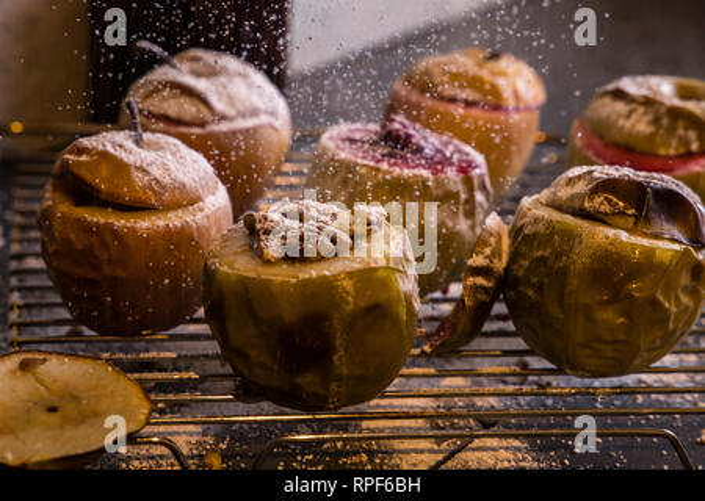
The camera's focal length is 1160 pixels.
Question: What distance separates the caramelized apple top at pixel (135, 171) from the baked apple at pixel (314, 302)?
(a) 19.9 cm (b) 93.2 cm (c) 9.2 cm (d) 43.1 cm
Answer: c

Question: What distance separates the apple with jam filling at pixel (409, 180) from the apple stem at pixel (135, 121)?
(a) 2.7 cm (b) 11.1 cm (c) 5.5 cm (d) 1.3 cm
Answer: b

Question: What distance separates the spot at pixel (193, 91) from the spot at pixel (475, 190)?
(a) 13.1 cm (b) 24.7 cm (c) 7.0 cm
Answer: a

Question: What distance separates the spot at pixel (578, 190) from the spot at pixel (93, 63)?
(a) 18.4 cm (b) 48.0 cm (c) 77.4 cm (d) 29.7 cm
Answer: a

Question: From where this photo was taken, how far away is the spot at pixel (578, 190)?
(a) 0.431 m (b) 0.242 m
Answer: a

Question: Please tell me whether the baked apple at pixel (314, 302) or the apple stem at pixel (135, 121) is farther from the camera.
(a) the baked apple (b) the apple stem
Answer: b

